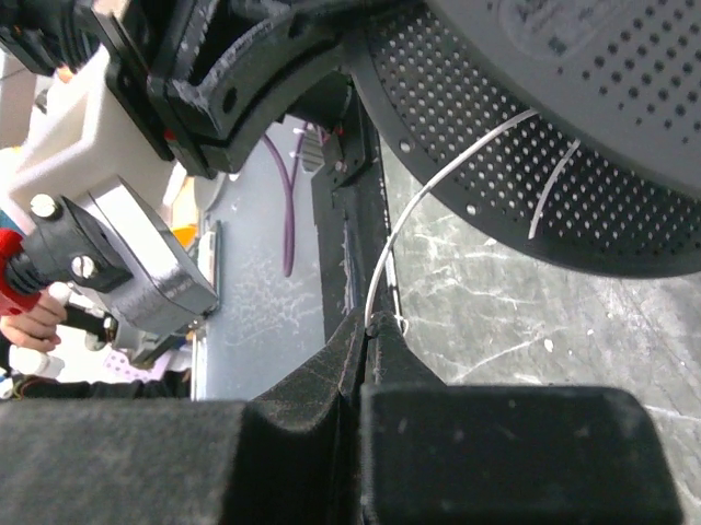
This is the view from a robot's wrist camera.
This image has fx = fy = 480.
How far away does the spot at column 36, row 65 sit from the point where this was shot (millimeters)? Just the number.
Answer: 160
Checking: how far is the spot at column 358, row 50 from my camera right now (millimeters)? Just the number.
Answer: 161
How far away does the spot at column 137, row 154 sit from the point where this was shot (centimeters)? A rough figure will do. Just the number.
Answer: 16
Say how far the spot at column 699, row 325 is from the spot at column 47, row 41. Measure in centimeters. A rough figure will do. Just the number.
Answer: 29
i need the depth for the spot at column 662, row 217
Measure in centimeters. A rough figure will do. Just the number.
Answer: 15
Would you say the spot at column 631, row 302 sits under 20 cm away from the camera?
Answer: Nope
